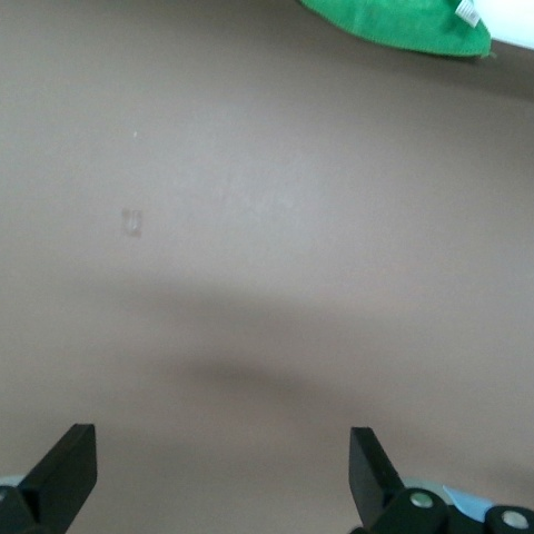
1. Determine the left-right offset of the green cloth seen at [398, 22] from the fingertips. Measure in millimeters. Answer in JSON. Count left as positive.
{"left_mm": -156}
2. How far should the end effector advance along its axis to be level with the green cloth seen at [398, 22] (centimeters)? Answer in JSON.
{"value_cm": 28.7}
